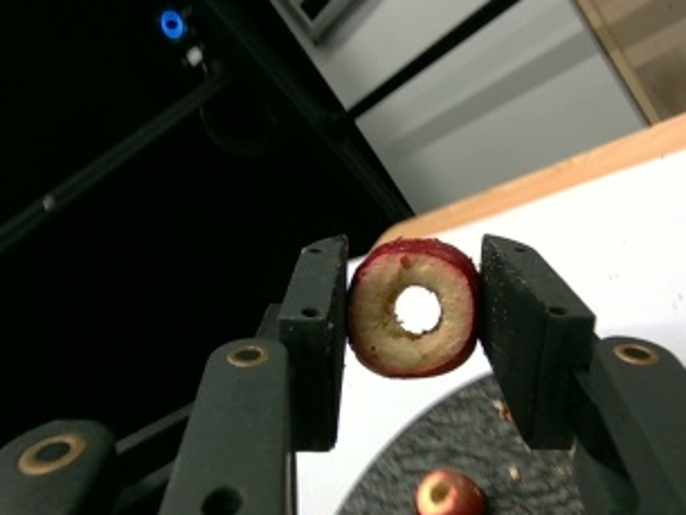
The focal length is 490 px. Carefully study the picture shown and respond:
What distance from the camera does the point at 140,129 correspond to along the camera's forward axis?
123.5 cm

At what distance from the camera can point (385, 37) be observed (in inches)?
56.90

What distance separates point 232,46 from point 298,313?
4.554 feet

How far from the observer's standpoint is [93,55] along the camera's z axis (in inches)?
47.98

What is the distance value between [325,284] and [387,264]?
21mm

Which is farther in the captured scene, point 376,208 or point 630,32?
point 376,208

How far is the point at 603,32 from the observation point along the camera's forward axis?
1.18m

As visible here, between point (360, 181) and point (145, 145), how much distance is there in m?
0.59

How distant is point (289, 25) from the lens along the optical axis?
138.8 cm

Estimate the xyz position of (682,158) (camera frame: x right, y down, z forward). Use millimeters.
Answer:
(227, -66, 308)

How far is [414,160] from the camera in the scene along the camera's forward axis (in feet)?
5.47

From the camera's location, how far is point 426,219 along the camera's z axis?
1.976 feet

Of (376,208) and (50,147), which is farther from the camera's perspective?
(376,208)

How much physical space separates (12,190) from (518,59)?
50.14 inches

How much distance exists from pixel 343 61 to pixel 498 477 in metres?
1.53

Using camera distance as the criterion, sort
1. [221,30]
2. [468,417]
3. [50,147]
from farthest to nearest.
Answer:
[221,30], [50,147], [468,417]

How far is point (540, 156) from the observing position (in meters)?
1.44

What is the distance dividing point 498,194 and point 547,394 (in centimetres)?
45.5

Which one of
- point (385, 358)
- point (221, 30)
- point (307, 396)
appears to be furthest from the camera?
point (221, 30)

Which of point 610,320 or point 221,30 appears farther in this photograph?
point 221,30

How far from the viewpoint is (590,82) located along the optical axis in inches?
49.29

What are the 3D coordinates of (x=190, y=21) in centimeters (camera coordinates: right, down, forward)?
(-41.7, -64.9, 136.1)

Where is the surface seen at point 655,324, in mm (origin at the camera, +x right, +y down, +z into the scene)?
(152, 33, 226)
